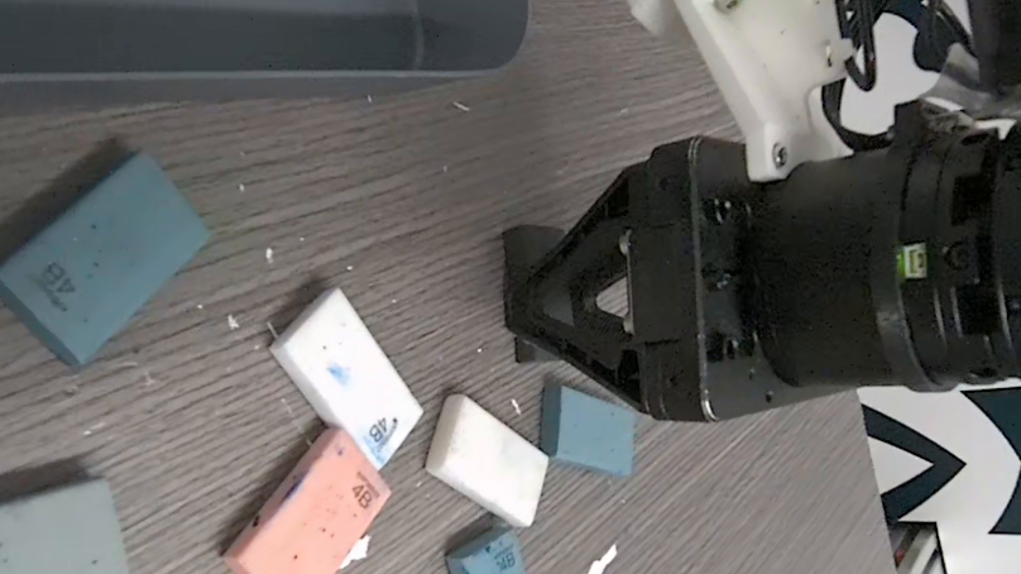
Prompt: How long is it, the blue eraser at 77,283 (m)? Tell me briefly.
Response: Roughly 0.046 m at its longest.

Prompt: Would you say the blue eraser at 77,283 or the pink eraser at 314,520 is farther from the camera? Tell me briefly.
Response: The pink eraser is farther.

Prompt: distance from camera to the white eraser at 330,357 (m)? Tell me briefly.
Response: Estimated at 0.236 m.

